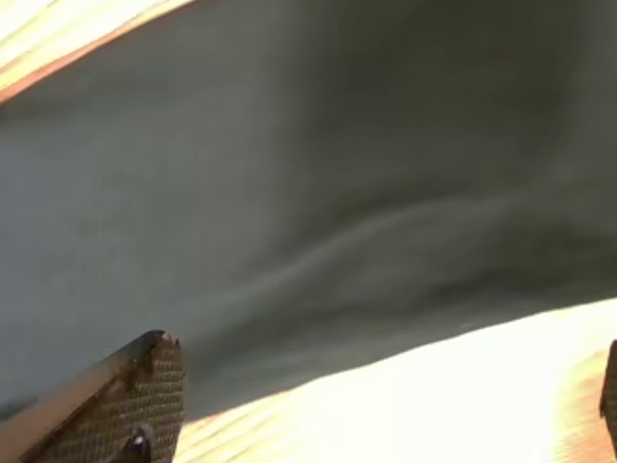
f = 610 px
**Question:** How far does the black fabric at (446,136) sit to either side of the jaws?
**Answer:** Right by 0.7 inches.

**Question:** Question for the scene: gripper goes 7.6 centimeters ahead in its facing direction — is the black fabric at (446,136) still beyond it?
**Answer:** Yes.

